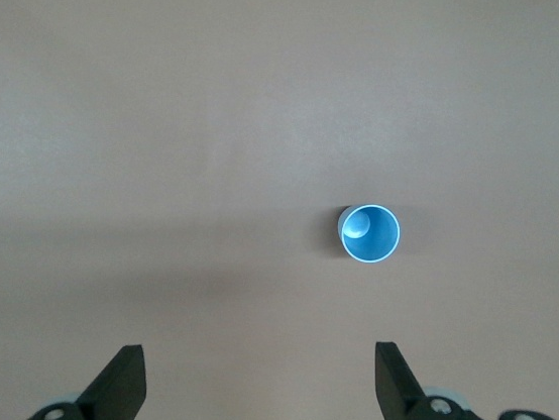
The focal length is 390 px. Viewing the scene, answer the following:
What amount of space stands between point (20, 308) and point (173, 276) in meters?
0.252

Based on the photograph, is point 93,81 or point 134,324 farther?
point 134,324

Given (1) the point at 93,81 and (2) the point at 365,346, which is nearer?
(1) the point at 93,81

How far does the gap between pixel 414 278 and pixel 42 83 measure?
65.9 centimetres

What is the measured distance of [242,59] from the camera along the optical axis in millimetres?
595

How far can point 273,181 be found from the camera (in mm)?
616

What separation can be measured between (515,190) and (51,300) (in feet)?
2.517

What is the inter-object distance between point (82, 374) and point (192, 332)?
19.4cm

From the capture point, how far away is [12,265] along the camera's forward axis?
62.5 cm

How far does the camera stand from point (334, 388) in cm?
65.2

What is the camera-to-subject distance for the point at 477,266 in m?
0.632

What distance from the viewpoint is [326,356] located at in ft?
2.119

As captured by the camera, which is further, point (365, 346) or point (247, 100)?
point (365, 346)

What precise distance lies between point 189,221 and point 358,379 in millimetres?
383

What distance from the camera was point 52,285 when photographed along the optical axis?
62.9cm

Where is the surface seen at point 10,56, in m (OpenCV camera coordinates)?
(-0.408, -0.234, 0.593)

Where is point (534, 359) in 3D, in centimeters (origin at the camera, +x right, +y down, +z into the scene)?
(43.1, 25.4, 64.8)

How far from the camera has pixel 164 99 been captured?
1.972 ft

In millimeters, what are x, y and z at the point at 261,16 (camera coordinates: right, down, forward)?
(-27, -293, 589)

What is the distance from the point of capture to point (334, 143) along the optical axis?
0.611m

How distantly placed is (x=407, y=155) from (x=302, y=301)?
28.7cm
